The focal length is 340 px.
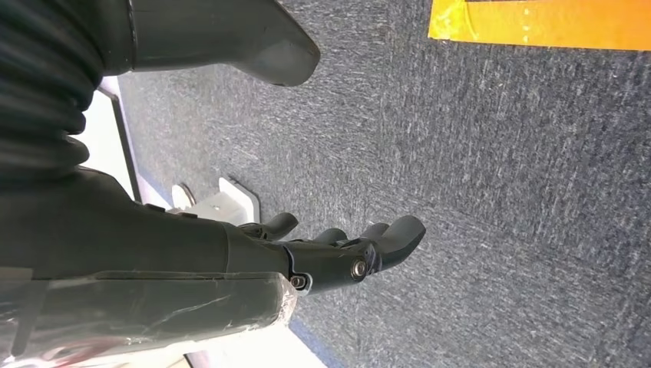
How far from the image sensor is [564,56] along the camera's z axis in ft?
1.87
